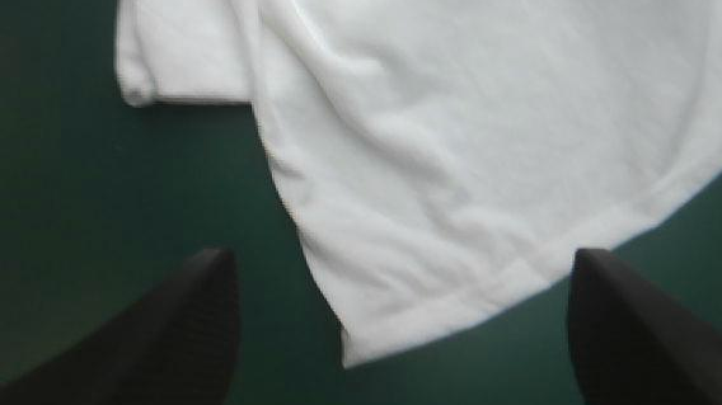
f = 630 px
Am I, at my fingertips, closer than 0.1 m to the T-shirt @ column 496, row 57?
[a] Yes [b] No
b

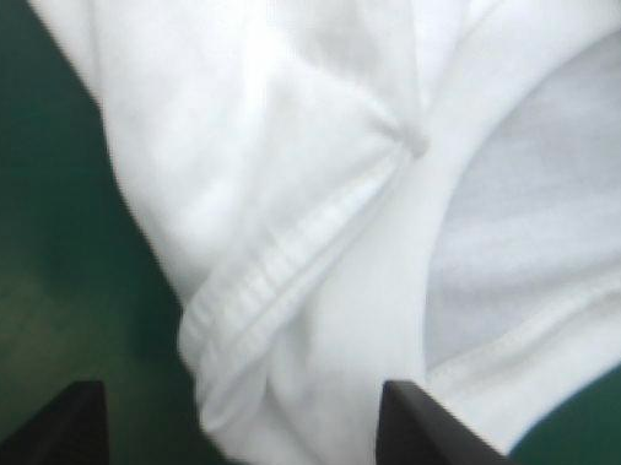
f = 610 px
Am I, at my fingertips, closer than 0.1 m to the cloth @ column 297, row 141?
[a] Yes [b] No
a

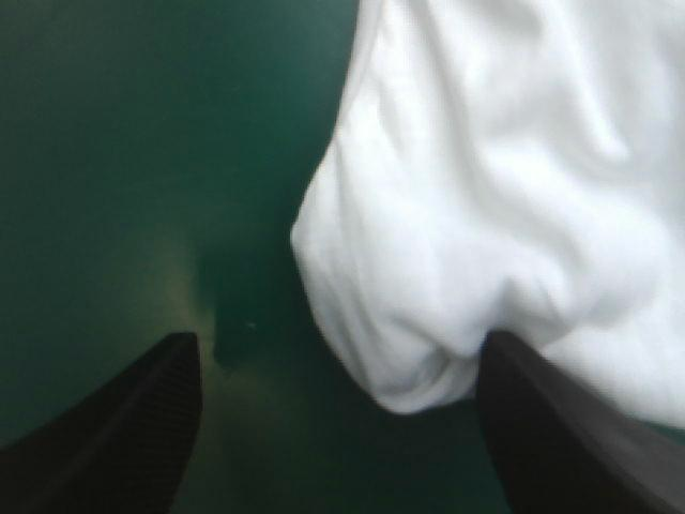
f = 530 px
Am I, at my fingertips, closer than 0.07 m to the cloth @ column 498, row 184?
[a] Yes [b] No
a

